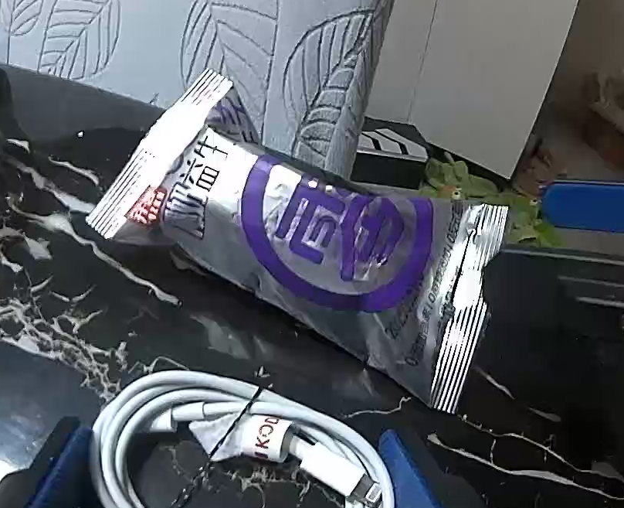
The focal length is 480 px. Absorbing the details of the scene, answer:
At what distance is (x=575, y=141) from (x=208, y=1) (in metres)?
2.075

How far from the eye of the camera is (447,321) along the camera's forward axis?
134 millimetres

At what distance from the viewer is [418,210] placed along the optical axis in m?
0.131

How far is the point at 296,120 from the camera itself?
0.308 meters

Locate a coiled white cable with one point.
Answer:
(241,489)

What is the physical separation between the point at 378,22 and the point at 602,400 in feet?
0.803

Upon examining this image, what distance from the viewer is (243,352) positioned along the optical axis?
13.8cm

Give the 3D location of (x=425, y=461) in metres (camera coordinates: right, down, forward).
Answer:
(0.027, 0.045, 0.096)

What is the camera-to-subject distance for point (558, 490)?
0.120 m

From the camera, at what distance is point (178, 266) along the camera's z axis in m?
0.158

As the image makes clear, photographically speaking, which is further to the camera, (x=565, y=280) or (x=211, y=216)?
(x=211, y=216)

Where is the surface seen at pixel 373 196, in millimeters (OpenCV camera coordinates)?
(17, -15, 125)

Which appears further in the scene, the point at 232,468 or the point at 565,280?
the point at 232,468

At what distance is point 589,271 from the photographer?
0.089 m

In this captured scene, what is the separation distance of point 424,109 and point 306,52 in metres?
1.260

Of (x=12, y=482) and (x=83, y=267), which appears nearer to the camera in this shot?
(x=12, y=482)

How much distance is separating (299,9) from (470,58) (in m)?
1.202

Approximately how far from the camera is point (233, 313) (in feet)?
0.486
